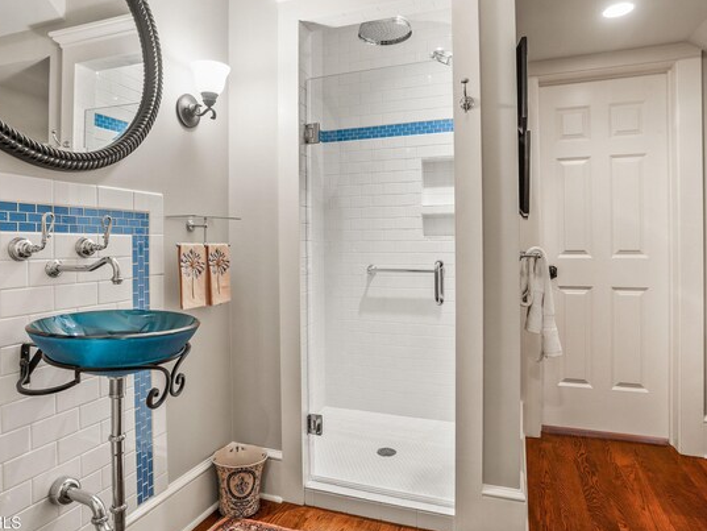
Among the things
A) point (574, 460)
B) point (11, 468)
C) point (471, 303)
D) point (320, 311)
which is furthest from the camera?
point (574, 460)

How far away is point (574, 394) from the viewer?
3183 mm

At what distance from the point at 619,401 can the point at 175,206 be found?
2.91 meters

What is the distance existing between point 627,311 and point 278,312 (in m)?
2.25

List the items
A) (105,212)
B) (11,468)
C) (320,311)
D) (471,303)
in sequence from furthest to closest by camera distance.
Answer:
(320,311), (471,303), (105,212), (11,468)

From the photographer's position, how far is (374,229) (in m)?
2.46

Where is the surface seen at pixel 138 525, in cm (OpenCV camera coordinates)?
(-79, 95, 172)

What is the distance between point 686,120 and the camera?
2.80 m

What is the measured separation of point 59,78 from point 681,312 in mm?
3226

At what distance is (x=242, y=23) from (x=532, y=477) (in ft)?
8.91

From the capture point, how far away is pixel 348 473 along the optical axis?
2212mm

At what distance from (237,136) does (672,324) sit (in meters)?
2.73

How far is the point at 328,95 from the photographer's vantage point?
7.55 ft

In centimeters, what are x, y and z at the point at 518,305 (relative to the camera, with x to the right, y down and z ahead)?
(65, 16, 191)

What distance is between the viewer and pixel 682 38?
278 cm

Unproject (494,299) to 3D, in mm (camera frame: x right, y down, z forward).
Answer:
(566, 138, 1946)

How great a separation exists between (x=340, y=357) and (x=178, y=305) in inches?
33.5

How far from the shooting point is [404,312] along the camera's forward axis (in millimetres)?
2505

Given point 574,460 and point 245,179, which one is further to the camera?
point 574,460

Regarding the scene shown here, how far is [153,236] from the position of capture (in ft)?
5.90

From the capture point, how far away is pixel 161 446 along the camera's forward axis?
72.3 inches

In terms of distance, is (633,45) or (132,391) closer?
(132,391)

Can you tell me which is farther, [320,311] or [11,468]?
[320,311]
